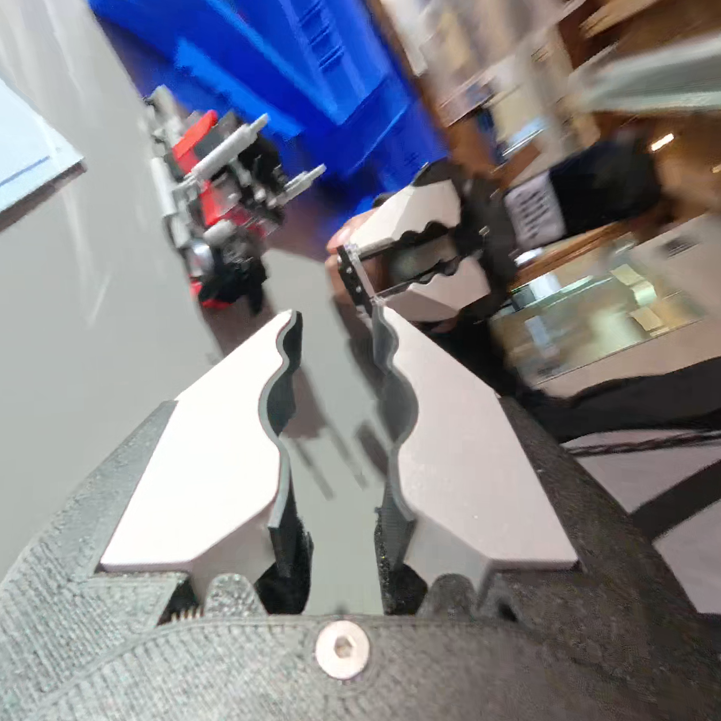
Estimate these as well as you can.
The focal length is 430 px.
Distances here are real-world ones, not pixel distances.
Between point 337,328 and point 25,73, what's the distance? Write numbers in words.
Two hundred eleven millimetres.
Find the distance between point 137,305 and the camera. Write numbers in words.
One hundred sixty-four millimetres.
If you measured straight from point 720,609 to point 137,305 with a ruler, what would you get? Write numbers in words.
Two hundred eighty-two millimetres.
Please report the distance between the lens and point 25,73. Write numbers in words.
One hundred sixty-five millimetres.
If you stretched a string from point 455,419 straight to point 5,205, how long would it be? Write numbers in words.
One hundred fifty-five millimetres.
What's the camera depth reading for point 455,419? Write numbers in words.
Ninety millimetres.
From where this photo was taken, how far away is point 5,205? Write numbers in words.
One hundred thirty-four millimetres.
